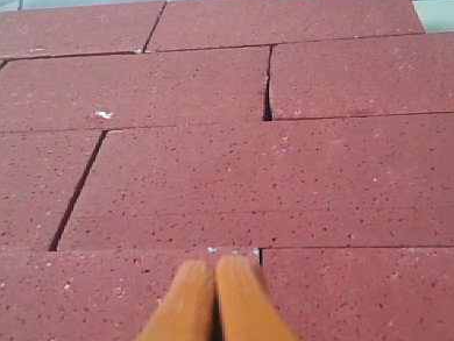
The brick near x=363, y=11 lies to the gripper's right.
